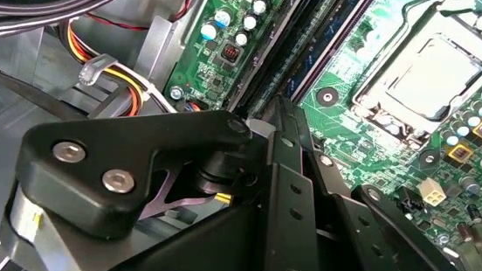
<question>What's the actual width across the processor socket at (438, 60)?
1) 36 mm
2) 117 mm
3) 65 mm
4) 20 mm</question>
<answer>3)</answer>
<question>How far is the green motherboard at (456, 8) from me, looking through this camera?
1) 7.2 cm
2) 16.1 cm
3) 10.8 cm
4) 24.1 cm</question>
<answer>2)</answer>
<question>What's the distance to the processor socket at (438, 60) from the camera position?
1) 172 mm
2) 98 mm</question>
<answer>1)</answer>
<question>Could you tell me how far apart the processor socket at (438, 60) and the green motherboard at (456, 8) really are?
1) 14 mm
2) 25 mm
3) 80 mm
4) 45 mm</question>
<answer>2)</answer>
